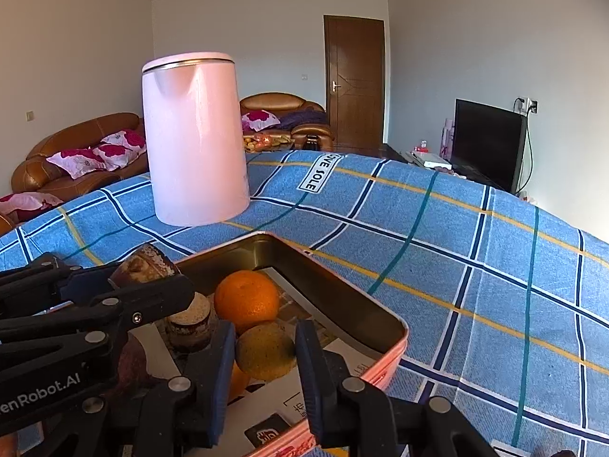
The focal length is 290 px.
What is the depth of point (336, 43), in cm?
323.7
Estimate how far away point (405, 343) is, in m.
0.138
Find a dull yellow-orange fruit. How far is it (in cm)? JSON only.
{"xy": [265, 351], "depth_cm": 11.4}
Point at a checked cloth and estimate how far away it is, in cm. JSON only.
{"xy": [495, 283], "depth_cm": 22.4}
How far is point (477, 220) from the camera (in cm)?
27.2
